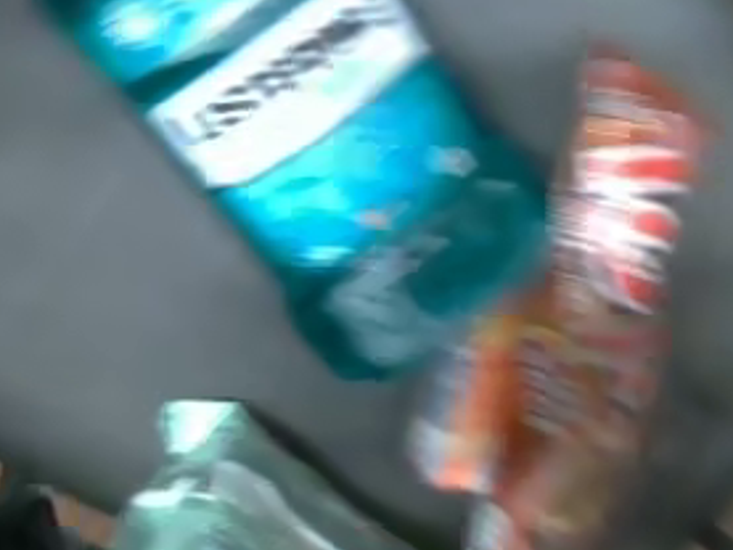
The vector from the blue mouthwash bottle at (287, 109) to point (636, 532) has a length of 21.8 cm.
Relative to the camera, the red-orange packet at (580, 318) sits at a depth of 23.8 cm.
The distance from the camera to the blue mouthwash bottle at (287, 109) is 20.5 cm.
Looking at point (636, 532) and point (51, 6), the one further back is point (636, 532).
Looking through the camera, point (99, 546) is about 23.6 cm away.
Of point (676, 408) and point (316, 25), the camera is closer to point (316, 25).
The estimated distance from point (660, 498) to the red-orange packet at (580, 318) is 12.3 cm.
